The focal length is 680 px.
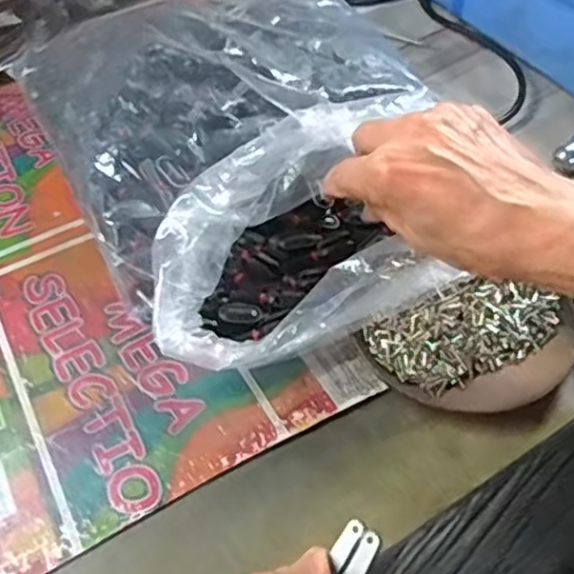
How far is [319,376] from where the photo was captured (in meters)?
0.350

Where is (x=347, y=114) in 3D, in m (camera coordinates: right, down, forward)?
(0.034, -0.097, 0.380)

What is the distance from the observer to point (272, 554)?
300 millimetres

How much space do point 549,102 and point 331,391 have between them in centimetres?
29.2

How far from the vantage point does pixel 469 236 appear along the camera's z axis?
29.0cm

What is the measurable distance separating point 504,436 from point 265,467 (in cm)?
11.5

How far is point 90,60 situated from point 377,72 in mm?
186

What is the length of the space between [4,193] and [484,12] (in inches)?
15.02

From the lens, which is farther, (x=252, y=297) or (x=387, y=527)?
(x=252, y=297)

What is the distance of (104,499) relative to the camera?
12.32 inches

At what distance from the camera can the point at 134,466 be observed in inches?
12.70

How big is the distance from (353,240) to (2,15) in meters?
0.355

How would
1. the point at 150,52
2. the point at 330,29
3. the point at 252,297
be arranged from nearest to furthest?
the point at 252,297 → the point at 150,52 → the point at 330,29

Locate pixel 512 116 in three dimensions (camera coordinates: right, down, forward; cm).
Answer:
(16.0, -12.1, 48.0)

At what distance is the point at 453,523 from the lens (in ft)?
0.966

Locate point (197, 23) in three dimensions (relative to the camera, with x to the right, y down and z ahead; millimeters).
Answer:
(-59, -174, 441)

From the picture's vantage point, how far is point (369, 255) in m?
0.376

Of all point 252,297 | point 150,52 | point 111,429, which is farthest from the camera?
point 150,52

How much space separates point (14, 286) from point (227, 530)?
193 mm

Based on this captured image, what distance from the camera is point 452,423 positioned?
13.12 inches

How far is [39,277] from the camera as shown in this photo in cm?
39.8

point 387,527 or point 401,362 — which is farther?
point 401,362

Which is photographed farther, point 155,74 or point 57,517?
point 155,74
